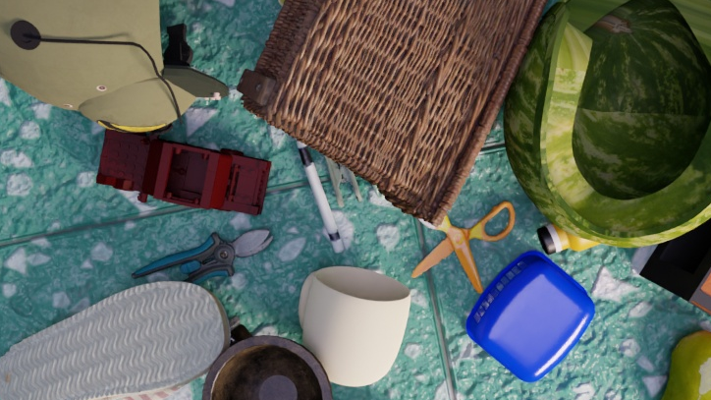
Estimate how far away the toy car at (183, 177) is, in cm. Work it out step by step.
Endpoints: (100, 158), (266, 190)
Real size ~ 16.7 cm
Apparent size = sqrt((266 - 100)**2 + (190 - 158)**2) = 169 px
Focal length ~ 900 px
Distance from the camera = focal length * real size / apparent size = 900 * 16.7 / 169 = 88.9 cm
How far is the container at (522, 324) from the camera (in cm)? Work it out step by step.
Endpoints: (568, 274), (495, 359)
Real size ~ 11.1 cm
Apparent size = sqrt((568 - 495)**2 + (359 - 274)**2) = 112 px
Distance from the camera = focal length * real size / apparent size = 900 * 11.1 / 112 = 89.2 cm
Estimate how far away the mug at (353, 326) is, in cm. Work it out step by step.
Endpoints: (353, 266), (353, 387)
Real size ~ 11.9 cm
Apparent size = 387 - 266 = 121 px
Distance from the camera = focal length * real size / apparent size = 900 * 11.9 / 121 = 88.5 cm
